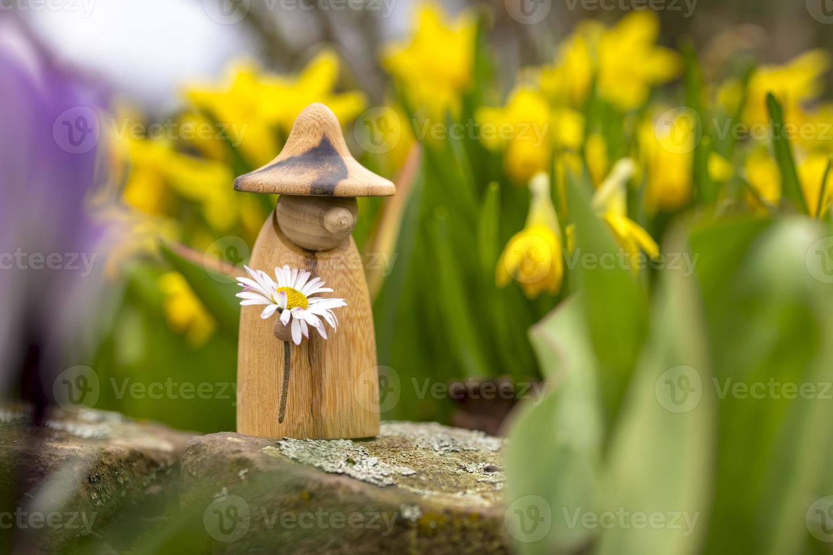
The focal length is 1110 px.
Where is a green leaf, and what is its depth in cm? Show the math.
Position in the image: (607, 299)
Endpoints: (569, 180), (616, 411)
Apparent size = √((616 − 569)² + (411 − 180)²) = 236 px
Actual size ≈ 5.8 cm
Depth = focal length × actual size ÷ apparent size = 1110 × 5.8 ÷ 236 = 27.3 cm
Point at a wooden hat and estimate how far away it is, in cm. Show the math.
Position in the image: (315, 164)
Endpoints: (237, 177), (392, 184)
Apparent size = √((392 − 237)² + (184 − 177)²) = 155 px
Actual size ≈ 4.0 cm
Depth = focal length × actual size ÷ apparent size = 1110 × 4.0 ÷ 155 = 28.6 cm
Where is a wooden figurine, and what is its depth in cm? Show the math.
Position in the image: (329, 258)
Endpoints: (309, 438), (317, 103)
Apparent size = √((317 − 309)² + (438 − 103)²) = 335 px
Actual size ≈ 8.8 cm
Depth = focal length × actual size ÷ apparent size = 1110 × 8.8 ÷ 335 = 29.2 cm
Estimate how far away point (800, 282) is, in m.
0.24
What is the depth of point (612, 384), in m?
0.26
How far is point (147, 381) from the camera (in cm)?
43.9
